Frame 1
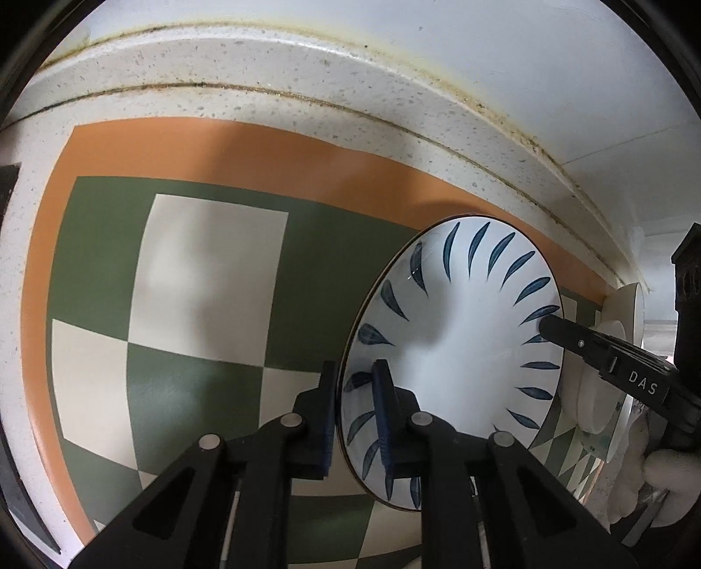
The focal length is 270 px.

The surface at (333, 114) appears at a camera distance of 0.15 metres.
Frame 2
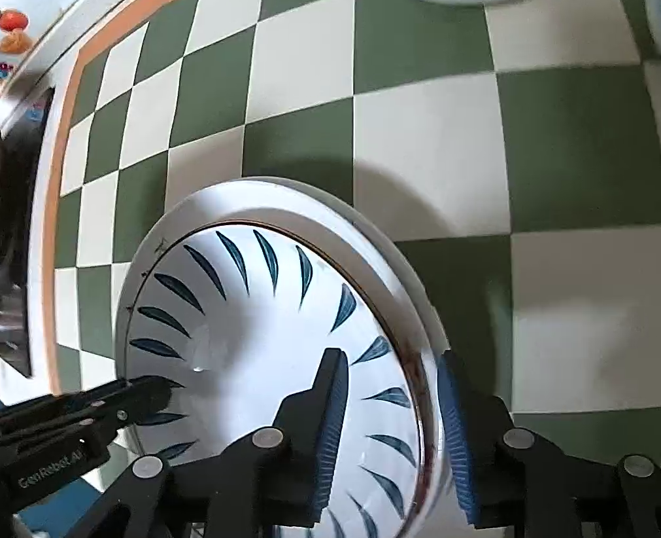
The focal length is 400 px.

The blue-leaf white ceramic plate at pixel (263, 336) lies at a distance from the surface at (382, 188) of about 0.09 metres.
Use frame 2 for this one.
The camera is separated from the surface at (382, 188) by 0.19 metres.
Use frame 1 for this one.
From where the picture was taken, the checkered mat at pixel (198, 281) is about 0.12 metres away.
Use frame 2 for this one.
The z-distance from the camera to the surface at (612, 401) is 0.13 metres.
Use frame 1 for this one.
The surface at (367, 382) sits 0.12 metres from the camera.
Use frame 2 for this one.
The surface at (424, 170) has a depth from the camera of 0.18 metres.
